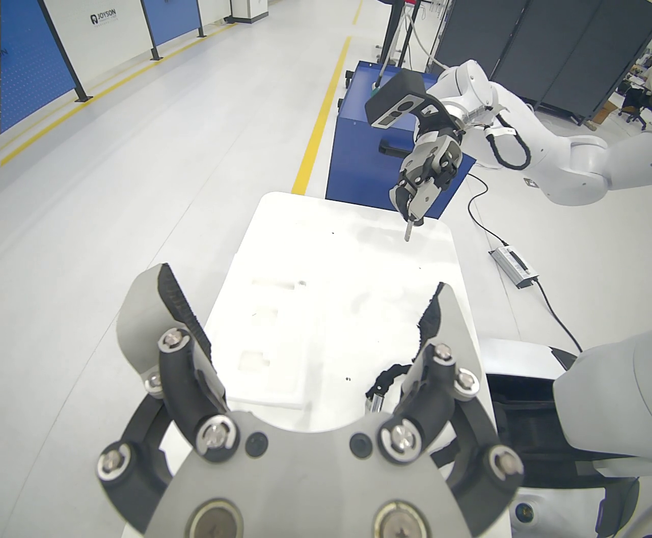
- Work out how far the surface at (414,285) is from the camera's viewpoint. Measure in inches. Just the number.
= 24.2
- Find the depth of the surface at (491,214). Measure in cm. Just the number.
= 182.3
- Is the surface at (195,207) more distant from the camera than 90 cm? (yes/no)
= yes
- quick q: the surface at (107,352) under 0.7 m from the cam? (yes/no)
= no
